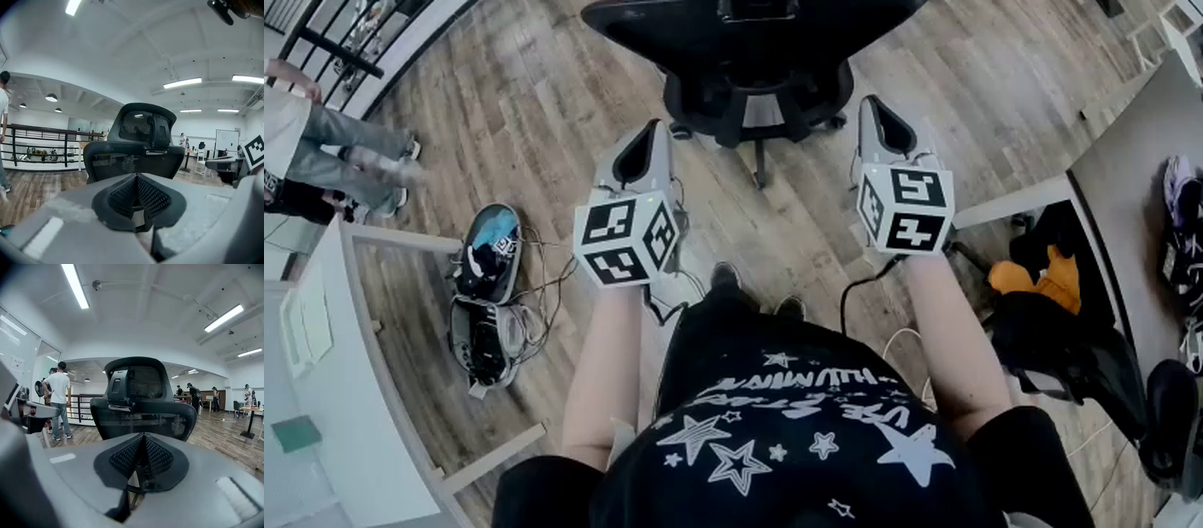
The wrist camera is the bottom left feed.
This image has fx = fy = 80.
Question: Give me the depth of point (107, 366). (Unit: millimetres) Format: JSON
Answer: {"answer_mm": 377}

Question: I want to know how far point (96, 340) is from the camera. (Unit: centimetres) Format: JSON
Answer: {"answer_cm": 214.1}

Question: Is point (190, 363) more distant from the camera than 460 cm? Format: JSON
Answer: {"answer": false}

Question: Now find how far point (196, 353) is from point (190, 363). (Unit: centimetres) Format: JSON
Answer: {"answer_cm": 65.8}

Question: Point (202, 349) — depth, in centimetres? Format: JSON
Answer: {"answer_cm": 222.5}

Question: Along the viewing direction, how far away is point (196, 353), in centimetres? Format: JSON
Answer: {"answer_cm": 224.7}

